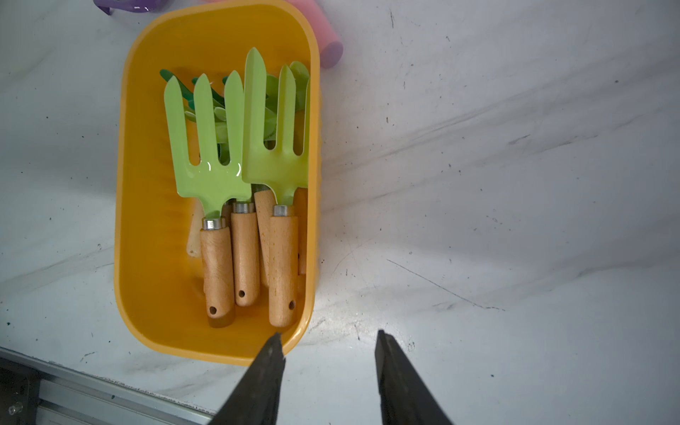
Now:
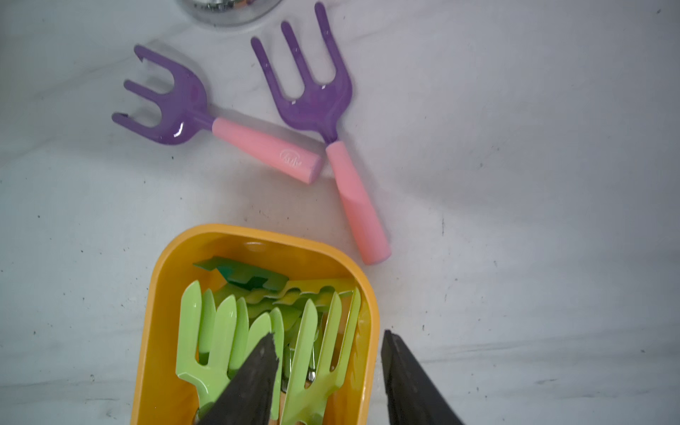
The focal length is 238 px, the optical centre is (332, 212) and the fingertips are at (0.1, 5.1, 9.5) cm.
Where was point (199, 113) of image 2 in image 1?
out of view
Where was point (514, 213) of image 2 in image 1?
out of view
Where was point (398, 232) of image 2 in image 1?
[350, 35]
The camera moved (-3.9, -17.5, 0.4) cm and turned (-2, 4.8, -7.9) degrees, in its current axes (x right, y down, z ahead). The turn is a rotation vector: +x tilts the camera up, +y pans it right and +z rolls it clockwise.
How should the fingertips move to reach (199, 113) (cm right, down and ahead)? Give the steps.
Match in image 1: out of view, so can't triangulate
Estimated depth ≈ 21.7 cm
Right of the camera ≈ -12.1 cm
Down from the camera ≈ -8.4 cm
Offset = (right, down, depth) - fingertips = (-12.1, -8.4, 21.7) - (0.1, 5.1, 9.5) = (-12.2, -13.5, 12.2) cm
Would closing now pinch that exact spot? no
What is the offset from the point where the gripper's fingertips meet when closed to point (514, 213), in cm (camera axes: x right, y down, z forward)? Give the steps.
Match in image 1: out of view, so can't triangulate
Estimated depth ≈ 20.5 cm
Right of the camera = (x - centre x) · depth / focal length = (514 - 332) · 20.5 / 238 = 15.7 cm
Down from the camera = (y - centre y) · depth / focal length = (213 - 212) · 20.5 / 238 = 0.1 cm
Offset = (right, down, depth) - fingertips = (15.7, 0.1, 20.5) - (0.1, 5.1, 9.5) = (15.6, -5.0, 11.0) cm
Would closing now pinch that exact spot? no
